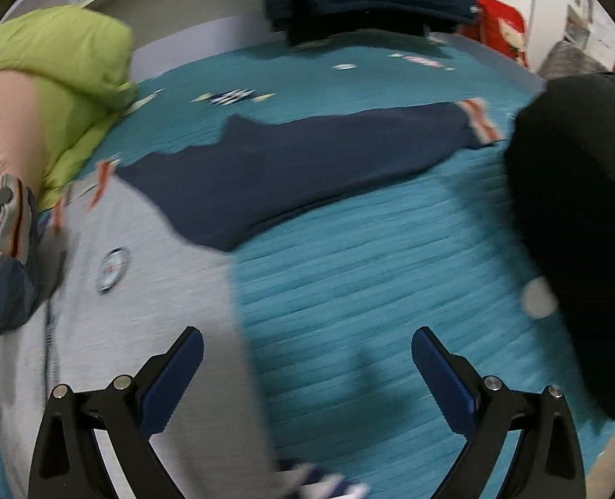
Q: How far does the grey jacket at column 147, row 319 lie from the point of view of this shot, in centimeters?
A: 18.1
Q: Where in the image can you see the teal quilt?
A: column 369, row 278
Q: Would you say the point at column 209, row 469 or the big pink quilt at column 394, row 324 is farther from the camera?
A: Not found.
